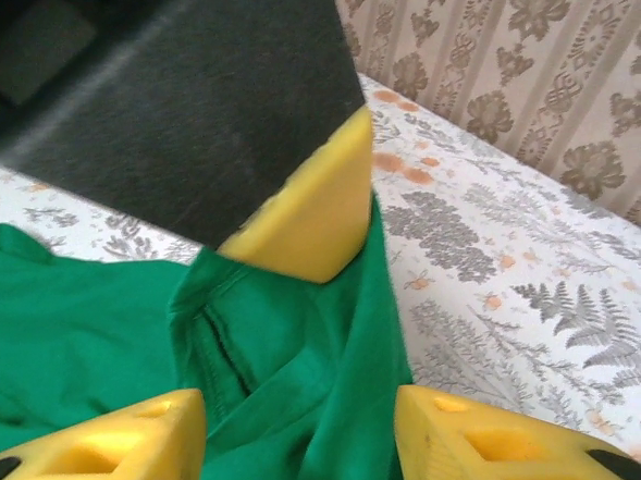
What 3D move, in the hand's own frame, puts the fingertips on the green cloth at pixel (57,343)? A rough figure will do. 15 cm left, 10 cm down, 15 cm forward
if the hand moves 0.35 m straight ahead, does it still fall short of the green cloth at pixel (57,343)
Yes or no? no
